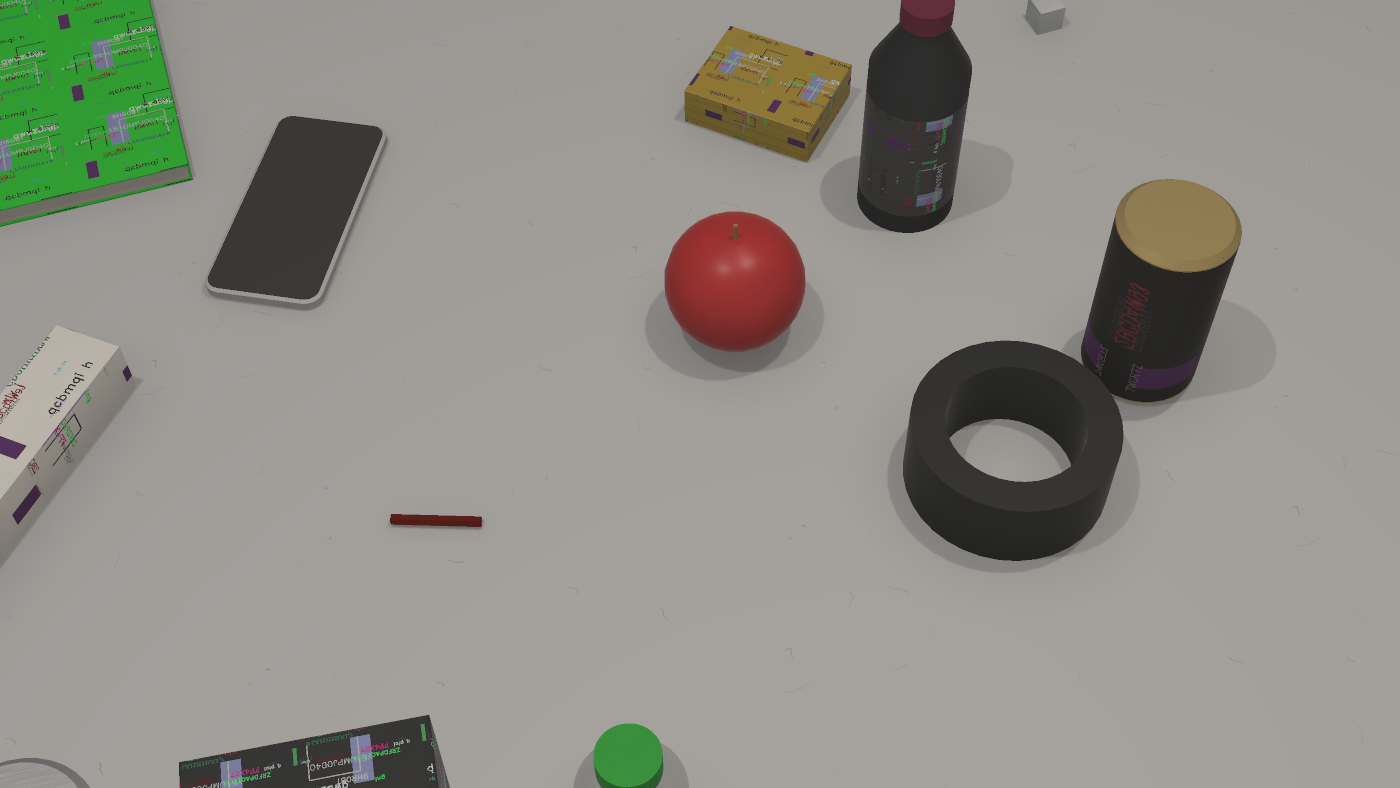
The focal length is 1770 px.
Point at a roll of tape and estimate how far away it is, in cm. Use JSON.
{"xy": [1033, 401], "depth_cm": 98.9}
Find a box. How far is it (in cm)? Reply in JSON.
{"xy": [768, 93], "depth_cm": 113.0}
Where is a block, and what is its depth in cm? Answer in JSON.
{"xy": [1045, 15], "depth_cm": 119.0}
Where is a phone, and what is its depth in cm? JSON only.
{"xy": [297, 213], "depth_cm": 109.8}
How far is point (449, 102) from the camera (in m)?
1.168
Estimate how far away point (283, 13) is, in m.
1.223
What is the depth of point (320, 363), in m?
1.037
